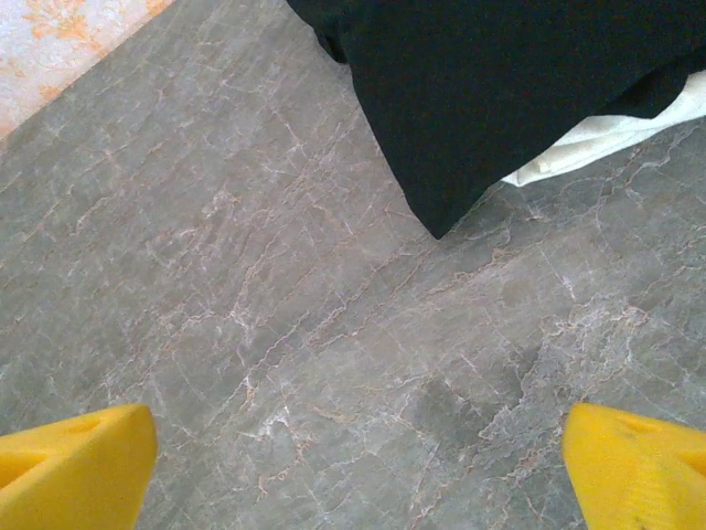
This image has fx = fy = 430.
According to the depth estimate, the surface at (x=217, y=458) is 10 inches from the camera.
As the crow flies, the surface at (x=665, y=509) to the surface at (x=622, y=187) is 7 inches.
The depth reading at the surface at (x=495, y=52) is 7 inches.
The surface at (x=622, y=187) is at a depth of 8 inches.
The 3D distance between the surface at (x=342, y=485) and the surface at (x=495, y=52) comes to 9 inches.
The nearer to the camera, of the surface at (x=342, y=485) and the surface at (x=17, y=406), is the surface at (x=342, y=485).
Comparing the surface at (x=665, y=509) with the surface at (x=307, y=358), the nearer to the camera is the surface at (x=665, y=509).
